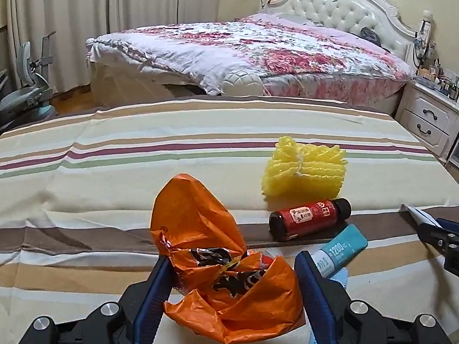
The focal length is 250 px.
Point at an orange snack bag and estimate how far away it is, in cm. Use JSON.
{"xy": [242, 295], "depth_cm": 10.0}
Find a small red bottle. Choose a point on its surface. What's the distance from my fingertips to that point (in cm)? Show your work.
Where the fingertips would meet: at (233, 262), depth ≈ 13.1 cm
Small red bottle: at (289, 224), depth ≈ 17.6 cm
Ahead = object depth − fingertip depth = 17.6 − 13.1 = 4.5 cm
Right of the fingertips ≈ 4.1 cm
Down from the fingertips ≈ -1.5 cm
Straight-line distance = √(ahead² + right² + down²) = √(4.5² + 4.1² + (-1.5)²) = 6.3 cm
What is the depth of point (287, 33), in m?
1.47
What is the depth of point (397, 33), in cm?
142.8
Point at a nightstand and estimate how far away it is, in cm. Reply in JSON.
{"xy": [425, 112], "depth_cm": 132.8}
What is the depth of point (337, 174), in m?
0.19
